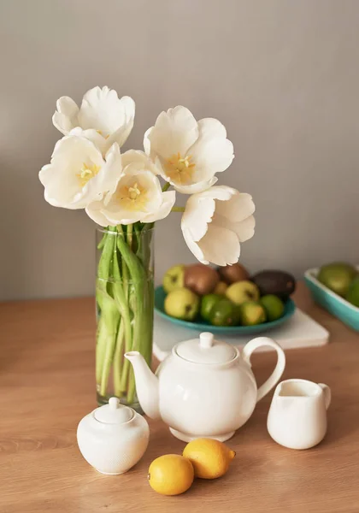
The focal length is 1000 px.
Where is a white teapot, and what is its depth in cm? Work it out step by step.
Location: (203, 387)
Edge pixels: (138, 398), (282, 372)
Apparent size = √((282 - 138)² + (398 - 372)²) = 146 px
Actual size ≈ 19.9 cm
Depth = focal length · actual size / apparent size = 1000 · 19.9 / 146 = 136.3 cm
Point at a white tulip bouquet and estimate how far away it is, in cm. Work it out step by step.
Location: (139, 208)
Edge pixels: (132, 100), (132, 403)
Apparent size = 403 - 100 = 303 px
Actual size ≈ 41.3 cm
Depth = focal length · actual size / apparent size = 1000 · 41.3 / 303 = 136.3 cm
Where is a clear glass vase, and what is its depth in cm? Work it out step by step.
Location: (123, 307)
Edge pixels: (118, 398), (128, 225)
Apparent size = √((128 - 118)² + (398 - 225)²) = 173 px
Actual size ≈ 24.5 cm
Depth = focal length · actual size / apparent size = 1000 · 24.5 / 173 = 141.6 cm
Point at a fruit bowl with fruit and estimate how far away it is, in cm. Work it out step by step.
Location: (225, 297)
Edge pixels: (155, 296), (293, 303)
Apparent size = √((293 - 155)² + (303 - 296)²) = 138 px
Actual size ≈ 24.4 cm
Depth = focal length · actual size / apparent size = 1000 · 24.4 / 138 = 176.8 cm
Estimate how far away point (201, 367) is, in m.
1.36
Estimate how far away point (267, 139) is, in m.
1.96
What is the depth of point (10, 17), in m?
1.74
